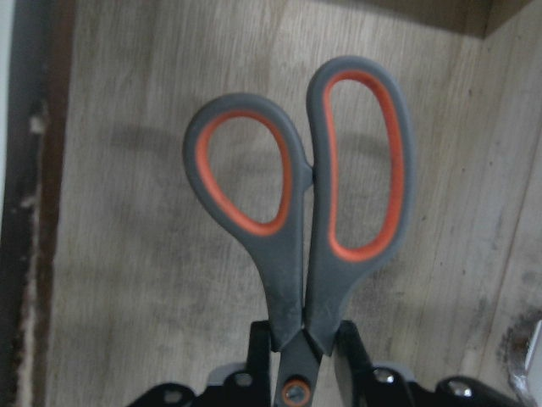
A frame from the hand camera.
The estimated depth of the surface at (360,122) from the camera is 18.8 centimeters.
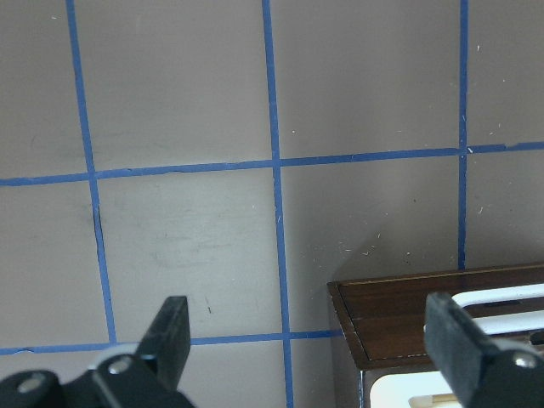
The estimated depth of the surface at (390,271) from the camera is 53.1 centimeters.
